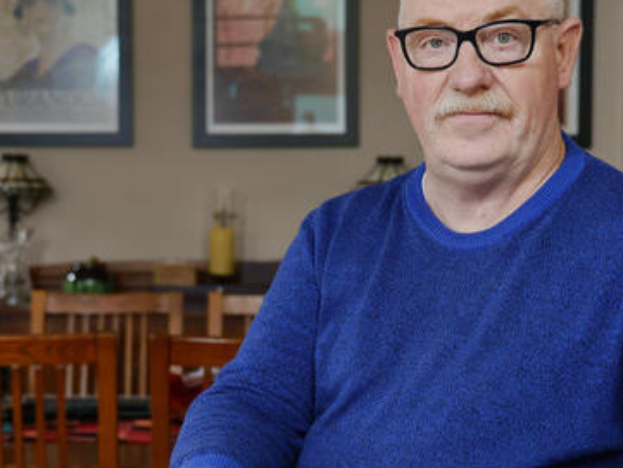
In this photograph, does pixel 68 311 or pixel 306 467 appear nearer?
pixel 306 467

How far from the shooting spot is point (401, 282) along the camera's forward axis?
129 cm

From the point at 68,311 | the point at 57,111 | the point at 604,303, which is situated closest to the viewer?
the point at 604,303

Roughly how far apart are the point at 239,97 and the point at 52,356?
2.28m

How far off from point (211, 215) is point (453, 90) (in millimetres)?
3163

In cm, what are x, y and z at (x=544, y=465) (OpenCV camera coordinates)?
(22, 22, 116)

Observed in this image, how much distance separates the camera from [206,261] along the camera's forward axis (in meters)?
4.38

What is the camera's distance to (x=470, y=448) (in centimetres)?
117

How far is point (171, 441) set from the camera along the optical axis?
240 centimetres

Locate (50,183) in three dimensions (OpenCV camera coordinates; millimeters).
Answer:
(-925, -177, 4371)

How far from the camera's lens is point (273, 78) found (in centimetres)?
435

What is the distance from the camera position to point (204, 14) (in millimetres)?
4345

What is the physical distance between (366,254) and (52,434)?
1519 mm

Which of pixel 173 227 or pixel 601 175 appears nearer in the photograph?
pixel 601 175

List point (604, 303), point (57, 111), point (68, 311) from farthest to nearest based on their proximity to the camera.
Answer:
point (57, 111) → point (68, 311) → point (604, 303)

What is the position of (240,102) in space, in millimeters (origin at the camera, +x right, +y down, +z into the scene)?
(-250, -462, 4361)

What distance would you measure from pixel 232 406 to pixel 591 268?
0.40 m

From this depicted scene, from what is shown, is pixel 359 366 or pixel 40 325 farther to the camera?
pixel 40 325

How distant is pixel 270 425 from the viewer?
1300 mm

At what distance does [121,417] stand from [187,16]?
1927 millimetres

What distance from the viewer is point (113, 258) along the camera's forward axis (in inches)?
173

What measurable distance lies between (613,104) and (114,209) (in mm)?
1795

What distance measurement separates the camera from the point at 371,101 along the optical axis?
4.35 metres
